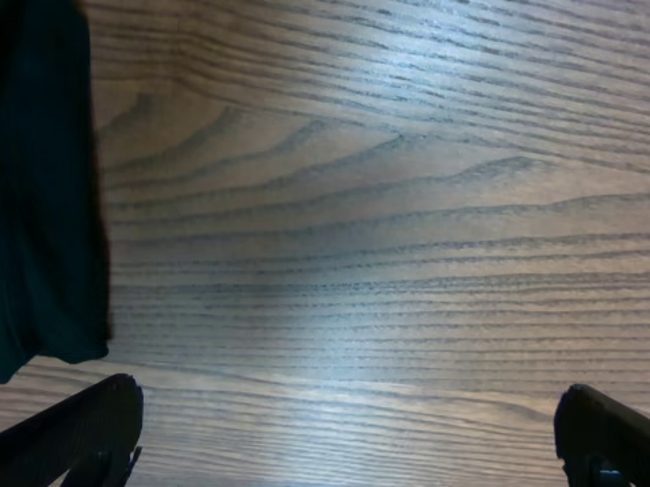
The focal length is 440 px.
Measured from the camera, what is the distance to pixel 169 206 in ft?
0.58

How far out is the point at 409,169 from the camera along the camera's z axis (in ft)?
0.56

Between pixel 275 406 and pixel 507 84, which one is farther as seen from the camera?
pixel 275 406

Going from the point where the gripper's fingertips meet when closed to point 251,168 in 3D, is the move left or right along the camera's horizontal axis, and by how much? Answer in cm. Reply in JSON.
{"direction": "left", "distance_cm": 3.3}

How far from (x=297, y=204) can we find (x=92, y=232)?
0.08m

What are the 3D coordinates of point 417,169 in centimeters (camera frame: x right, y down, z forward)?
(3.7, -2.9, 17.2)

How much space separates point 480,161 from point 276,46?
8.8cm

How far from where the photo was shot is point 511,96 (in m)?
0.16

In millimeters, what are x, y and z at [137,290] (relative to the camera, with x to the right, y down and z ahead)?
(-79, 20, 190)

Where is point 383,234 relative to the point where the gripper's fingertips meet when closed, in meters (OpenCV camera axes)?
(0.020, -0.038, 0.088)

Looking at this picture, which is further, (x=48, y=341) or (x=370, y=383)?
(x=370, y=383)

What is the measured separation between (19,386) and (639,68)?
295mm

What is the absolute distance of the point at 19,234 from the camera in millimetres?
156

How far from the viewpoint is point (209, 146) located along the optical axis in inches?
6.58

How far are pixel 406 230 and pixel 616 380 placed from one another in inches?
5.70

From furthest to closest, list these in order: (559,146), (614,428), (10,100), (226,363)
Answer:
(226,363) > (559,146) > (10,100) > (614,428)

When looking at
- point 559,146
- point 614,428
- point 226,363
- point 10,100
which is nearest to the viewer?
point 614,428

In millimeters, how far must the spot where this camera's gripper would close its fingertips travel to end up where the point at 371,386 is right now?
126

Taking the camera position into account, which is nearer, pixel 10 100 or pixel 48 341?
pixel 10 100

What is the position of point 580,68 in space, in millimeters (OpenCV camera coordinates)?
(95, -65, 157)

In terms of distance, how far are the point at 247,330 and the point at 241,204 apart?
0.06 m

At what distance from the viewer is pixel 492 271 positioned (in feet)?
0.62

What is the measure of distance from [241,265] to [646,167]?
0.17m

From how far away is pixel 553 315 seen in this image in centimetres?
20.0

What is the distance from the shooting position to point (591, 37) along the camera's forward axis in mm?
153

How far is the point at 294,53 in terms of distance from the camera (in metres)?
0.15

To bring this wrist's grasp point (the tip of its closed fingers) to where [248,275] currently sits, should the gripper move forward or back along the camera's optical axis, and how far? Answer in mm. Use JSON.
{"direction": "forward", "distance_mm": 94}
